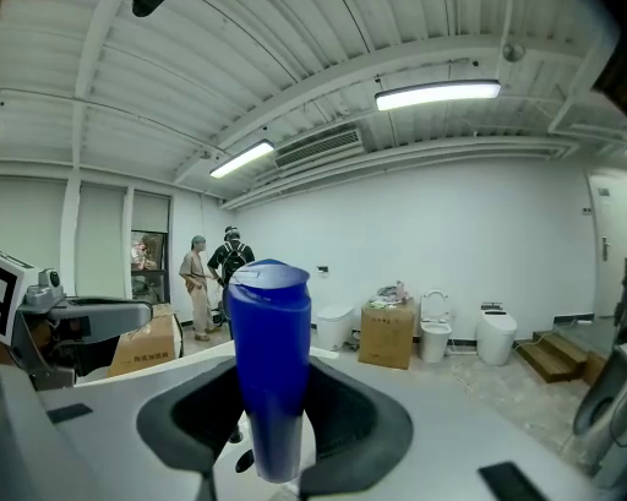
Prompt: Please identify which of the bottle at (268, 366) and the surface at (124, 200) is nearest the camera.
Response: The bottle at (268, 366).

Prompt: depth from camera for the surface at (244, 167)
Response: Roughly 294 cm.

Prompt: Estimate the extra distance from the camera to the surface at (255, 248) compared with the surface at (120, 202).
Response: Roughly 178 cm.

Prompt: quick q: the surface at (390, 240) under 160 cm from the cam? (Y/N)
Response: N.

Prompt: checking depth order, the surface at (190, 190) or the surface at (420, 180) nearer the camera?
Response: The surface at (420, 180).

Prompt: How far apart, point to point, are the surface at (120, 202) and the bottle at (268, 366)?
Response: Roughly 384 cm.

